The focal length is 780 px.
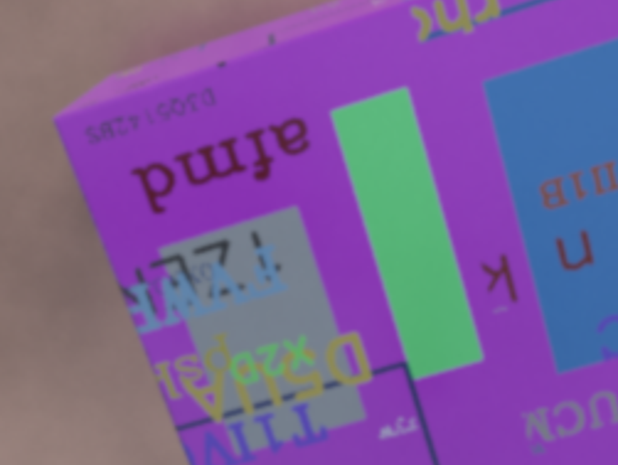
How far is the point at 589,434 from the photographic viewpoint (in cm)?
17.7

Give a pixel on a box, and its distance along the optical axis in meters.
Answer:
[515,237], 0.161 meters

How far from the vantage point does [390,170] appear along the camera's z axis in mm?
155

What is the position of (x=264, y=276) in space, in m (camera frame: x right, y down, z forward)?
(-0.009, 0.009, 0.161)

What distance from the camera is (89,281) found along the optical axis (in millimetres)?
228

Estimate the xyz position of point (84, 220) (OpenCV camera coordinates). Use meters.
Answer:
(-0.065, -0.004, 0.222)

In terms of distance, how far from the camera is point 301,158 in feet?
0.50

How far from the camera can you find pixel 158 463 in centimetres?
24.9

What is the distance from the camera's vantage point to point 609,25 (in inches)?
5.85

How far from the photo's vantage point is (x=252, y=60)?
0.480ft

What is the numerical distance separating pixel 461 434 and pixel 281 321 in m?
0.05

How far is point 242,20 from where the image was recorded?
8.14 inches
